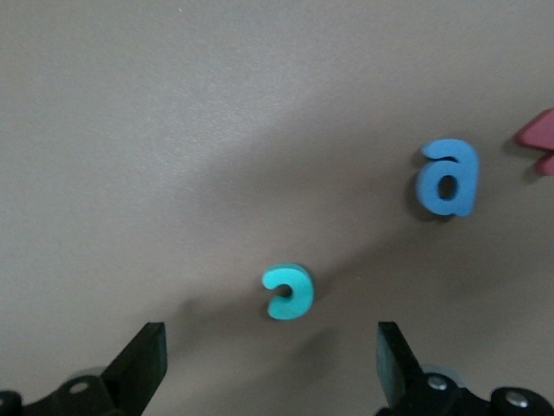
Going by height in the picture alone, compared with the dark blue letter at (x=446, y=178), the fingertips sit lower.
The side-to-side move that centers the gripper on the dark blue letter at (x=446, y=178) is 3.1 in right.
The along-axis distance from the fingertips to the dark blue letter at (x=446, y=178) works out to 0.3 in.
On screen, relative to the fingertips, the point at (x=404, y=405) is lower.
